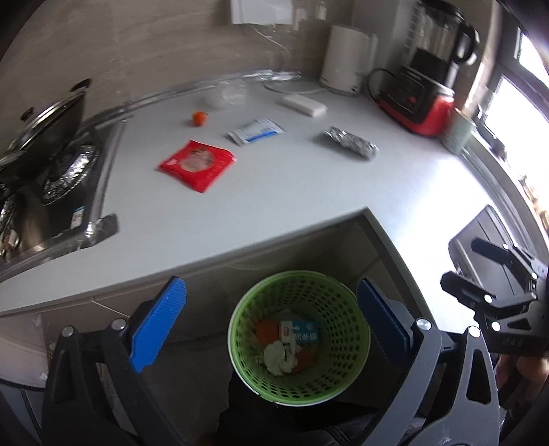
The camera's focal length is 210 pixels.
Looking at the red snack packet @ <197, 165> and the spot at <323, 104>, what sits nearer the lens is the red snack packet @ <197, 165>.
In terms of distance to the camera, between the crumpled white tissue @ <279, 355> and the crumpled silver foil wrapper @ <352, 146> the larger belongs to the crumpled white tissue.
The distance separating the spot at <353, 318> and the red snack packet @ <197, 165> is roughly 16.7 inches.
Looking at the spot at <331, 371> and the spot at <195, 284>, the camera sits closer to the spot at <195, 284>.
